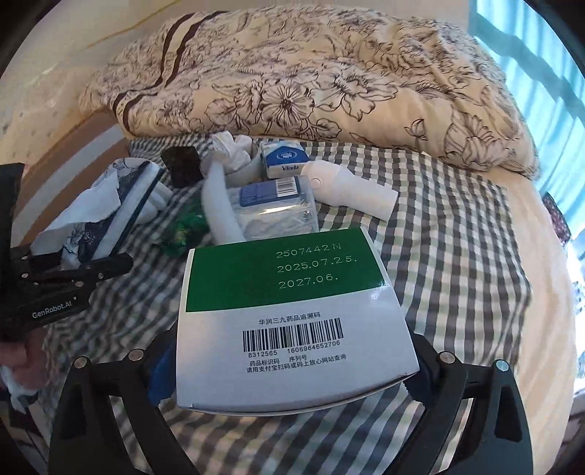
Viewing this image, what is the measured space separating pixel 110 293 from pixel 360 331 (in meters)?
0.26

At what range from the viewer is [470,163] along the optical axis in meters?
0.23

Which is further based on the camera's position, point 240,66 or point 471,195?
point 240,66

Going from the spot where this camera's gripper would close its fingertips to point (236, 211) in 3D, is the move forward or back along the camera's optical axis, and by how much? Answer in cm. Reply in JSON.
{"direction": "forward", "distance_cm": 4.1}

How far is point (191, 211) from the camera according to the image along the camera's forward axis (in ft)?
0.78

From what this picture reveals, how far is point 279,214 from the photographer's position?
17.3 cm

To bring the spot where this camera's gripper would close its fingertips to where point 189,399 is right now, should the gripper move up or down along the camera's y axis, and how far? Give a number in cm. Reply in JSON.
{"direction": "down", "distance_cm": 2.0}

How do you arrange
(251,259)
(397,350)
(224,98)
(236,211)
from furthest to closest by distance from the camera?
(224,98) → (236,211) → (251,259) → (397,350)

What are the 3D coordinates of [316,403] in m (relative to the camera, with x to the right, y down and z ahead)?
(0.008, 0.054, 0.063)

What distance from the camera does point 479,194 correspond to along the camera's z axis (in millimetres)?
211

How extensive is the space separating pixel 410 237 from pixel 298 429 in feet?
0.63

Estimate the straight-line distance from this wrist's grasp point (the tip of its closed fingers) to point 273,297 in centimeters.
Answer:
4.2

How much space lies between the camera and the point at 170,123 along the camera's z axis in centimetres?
36.6

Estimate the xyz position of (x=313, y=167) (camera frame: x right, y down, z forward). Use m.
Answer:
(0.021, -0.077, 0.214)

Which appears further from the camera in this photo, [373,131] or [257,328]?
[373,131]

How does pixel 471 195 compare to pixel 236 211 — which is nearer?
pixel 236 211

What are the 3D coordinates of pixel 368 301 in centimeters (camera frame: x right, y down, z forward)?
(3.1, 2.3, 8.8)

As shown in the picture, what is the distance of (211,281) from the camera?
9.7cm

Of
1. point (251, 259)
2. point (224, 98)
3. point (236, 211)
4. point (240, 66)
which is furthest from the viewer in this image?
point (240, 66)

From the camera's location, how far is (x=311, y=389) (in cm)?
6.6

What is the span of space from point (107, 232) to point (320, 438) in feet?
0.72

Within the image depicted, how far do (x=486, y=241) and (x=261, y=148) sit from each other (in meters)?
0.30

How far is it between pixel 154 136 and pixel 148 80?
45.9 centimetres

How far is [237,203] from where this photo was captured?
17.4cm

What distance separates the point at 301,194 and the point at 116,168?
177 millimetres

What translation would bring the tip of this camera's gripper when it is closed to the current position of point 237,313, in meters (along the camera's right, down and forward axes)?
(-0.023, -0.009, -0.043)

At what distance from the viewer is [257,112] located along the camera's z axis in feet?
1.02
